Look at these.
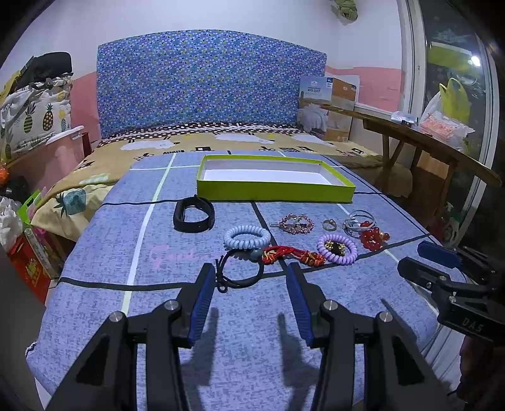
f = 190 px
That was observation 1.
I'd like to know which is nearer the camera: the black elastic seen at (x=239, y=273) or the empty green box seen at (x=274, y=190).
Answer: the black elastic
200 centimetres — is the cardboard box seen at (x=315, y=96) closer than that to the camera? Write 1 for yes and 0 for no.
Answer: 1
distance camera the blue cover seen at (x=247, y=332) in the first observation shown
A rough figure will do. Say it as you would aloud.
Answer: thirteen centimetres
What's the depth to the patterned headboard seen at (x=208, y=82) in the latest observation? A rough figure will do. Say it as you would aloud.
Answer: one hundred nineteen centimetres
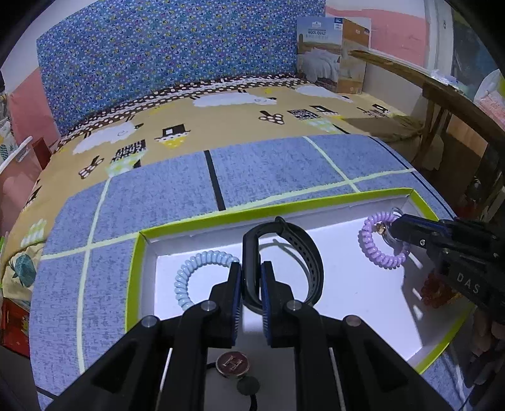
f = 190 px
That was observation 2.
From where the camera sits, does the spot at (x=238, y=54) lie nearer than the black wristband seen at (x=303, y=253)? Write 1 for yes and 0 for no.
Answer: 0
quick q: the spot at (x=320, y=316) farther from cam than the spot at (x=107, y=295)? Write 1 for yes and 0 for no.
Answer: 0
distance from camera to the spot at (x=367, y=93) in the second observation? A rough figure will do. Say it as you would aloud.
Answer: ninety-five centimetres
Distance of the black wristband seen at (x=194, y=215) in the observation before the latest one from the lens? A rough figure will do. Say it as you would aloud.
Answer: twenty-six centimetres
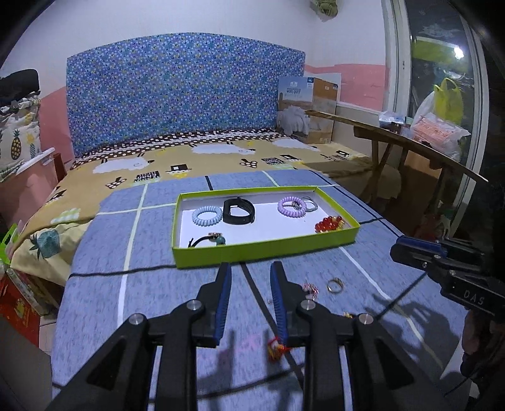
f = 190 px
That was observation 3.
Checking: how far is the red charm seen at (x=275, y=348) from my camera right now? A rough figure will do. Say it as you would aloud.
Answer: fifteen centimetres
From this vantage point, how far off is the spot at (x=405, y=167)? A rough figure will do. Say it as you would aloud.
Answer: ninety-eight centimetres
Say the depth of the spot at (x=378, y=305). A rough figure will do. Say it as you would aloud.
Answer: nineteen centimetres
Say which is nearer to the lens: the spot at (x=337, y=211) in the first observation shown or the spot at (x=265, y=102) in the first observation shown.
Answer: the spot at (x=337, y=211) in the first observation shown
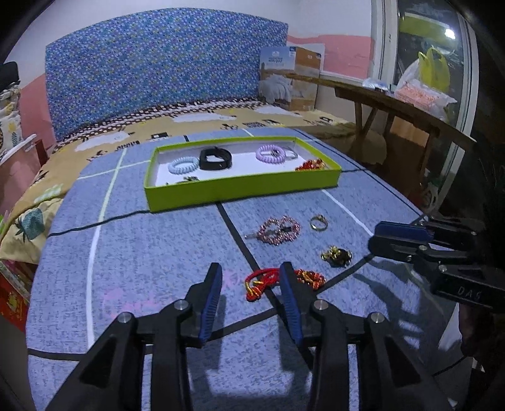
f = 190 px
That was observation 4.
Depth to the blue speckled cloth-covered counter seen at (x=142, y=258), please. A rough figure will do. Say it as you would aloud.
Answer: sixteen centimetres
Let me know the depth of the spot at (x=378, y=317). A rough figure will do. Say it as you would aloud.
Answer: six centimetres
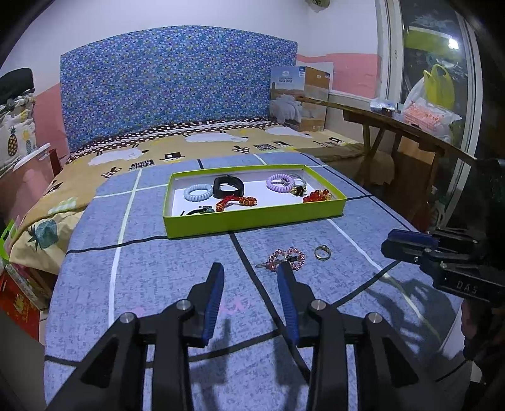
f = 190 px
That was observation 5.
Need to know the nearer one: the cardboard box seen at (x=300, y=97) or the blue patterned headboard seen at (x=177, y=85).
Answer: the cardboard box
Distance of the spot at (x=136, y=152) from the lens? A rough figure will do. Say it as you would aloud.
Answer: eighty centimetres
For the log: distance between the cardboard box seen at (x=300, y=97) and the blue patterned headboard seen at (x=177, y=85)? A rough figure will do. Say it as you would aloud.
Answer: ninety-seven centimetres
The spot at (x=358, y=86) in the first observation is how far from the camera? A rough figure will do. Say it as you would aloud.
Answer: one hundred twenty centimetres
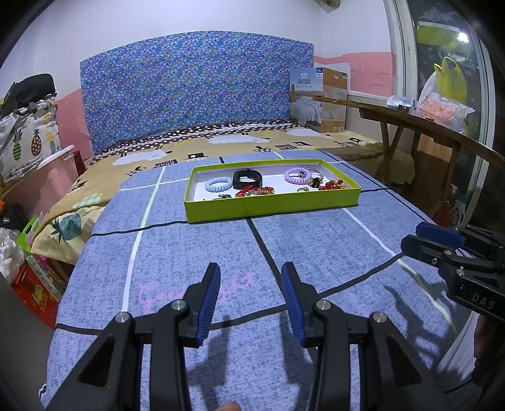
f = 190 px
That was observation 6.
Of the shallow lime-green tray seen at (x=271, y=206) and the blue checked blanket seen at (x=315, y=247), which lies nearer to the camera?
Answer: the blue checked blanket
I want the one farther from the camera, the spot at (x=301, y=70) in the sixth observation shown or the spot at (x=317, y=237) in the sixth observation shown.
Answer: the spot at (x=301, y=70) in the sixth observation shown
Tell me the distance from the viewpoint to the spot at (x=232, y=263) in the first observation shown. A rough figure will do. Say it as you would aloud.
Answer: nineteen centimetres
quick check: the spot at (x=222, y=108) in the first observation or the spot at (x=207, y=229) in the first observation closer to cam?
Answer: the spot at (x=207, y=229) in the first observation
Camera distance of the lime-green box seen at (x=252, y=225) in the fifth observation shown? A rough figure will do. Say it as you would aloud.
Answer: twenty-six centimetres
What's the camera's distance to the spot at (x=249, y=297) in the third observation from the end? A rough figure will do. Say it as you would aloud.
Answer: fourteen centimetres
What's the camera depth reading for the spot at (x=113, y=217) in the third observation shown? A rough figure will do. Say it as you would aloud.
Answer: thirty-one centimetres
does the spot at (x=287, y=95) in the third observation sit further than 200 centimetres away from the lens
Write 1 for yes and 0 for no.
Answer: 0
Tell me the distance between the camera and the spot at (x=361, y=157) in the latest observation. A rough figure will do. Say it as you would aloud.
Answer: seventy-seven centimetres
